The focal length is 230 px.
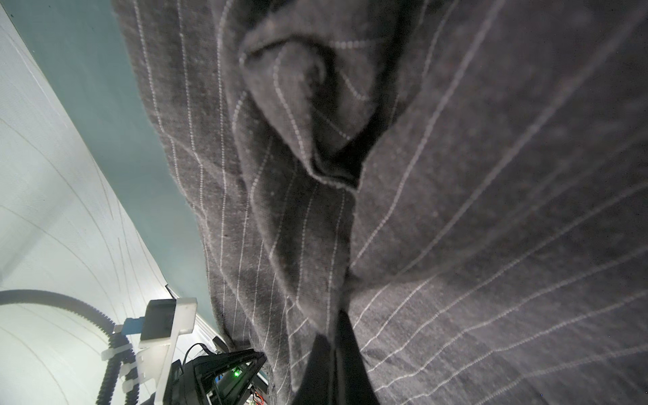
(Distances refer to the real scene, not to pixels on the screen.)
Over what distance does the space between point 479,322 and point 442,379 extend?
44 mm

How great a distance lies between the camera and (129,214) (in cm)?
45.8

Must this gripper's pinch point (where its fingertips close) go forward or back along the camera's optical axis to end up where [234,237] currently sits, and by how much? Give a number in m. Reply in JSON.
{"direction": "forward", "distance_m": 0.032}

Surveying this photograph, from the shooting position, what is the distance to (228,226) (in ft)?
0.40

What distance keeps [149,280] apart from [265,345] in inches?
23.59

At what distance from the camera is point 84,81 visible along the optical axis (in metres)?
0.25

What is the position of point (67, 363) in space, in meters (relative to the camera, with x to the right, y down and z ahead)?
(-0.578, 0.347, 0.503)

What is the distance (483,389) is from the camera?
0.07m

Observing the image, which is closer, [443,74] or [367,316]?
[443,74]

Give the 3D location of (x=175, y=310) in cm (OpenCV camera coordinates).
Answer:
(-16.1, 11.2, 23.9)

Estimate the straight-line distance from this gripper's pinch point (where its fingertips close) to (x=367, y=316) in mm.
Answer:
31

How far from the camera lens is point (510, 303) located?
71 mm

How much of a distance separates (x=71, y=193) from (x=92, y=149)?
0.363 feet

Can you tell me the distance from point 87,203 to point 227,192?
0.53m

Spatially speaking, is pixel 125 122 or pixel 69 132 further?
pixel 69 132

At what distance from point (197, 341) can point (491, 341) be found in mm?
761

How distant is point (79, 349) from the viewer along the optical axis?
20.17 inches

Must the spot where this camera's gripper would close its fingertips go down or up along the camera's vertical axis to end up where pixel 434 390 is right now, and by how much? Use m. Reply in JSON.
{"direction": "down", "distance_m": 0.037}

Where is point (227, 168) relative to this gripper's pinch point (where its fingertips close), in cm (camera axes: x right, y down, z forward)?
(-4.4, -6.2, 0.6)

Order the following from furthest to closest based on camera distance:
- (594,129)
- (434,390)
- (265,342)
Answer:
(265,342) → (434,390) → (594,129)

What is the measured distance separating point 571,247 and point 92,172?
63.4cm

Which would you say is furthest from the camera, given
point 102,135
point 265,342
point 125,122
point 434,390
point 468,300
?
point 102,135

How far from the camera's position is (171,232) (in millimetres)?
333

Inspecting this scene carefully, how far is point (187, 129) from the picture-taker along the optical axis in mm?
95

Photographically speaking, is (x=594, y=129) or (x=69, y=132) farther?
(x=69, y=132)

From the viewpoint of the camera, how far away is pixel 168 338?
0.23 m

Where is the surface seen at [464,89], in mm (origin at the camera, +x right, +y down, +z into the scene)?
(32, -23, 53)
